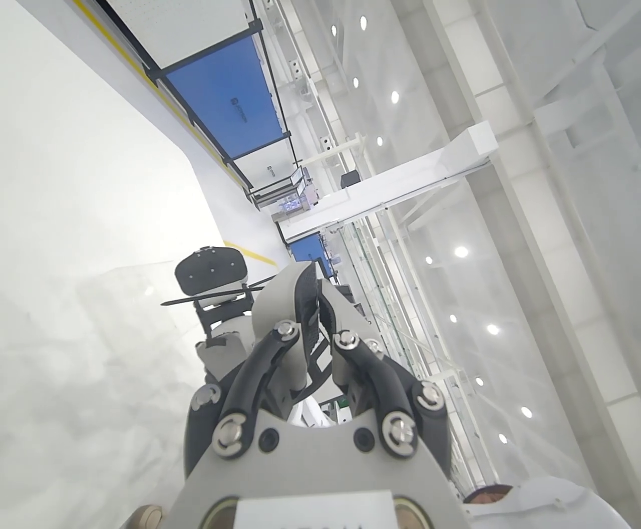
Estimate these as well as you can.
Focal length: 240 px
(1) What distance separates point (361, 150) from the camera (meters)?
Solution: around 4.41 metres
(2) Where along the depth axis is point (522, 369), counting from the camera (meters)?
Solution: around 3.04 metres
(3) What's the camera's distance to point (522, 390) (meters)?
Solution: around 3.14 metres
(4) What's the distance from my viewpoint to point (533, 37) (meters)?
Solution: around 1.79 metres
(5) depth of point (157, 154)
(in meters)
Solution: around 0.45 metres
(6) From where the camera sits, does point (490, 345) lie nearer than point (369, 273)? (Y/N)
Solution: Y
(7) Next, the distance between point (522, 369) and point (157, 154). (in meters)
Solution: around 4.32 metres
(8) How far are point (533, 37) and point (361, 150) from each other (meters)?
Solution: around 2.83 metres
